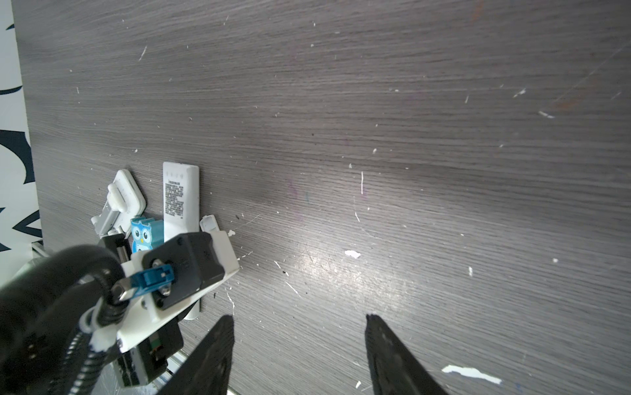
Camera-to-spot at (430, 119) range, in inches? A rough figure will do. Roughly 6 inches from the viewpoint.
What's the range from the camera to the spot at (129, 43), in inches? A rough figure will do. 11 inches.
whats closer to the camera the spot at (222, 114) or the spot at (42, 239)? That's the spot at (222, 114).
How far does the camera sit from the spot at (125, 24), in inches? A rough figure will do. It's about 11 inches away.
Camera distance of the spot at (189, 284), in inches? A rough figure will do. 5 inches, roughly.
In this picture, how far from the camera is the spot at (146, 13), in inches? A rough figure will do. That's 11 inches.
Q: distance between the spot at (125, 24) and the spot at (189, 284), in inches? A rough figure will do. My estimate is 14 inches.
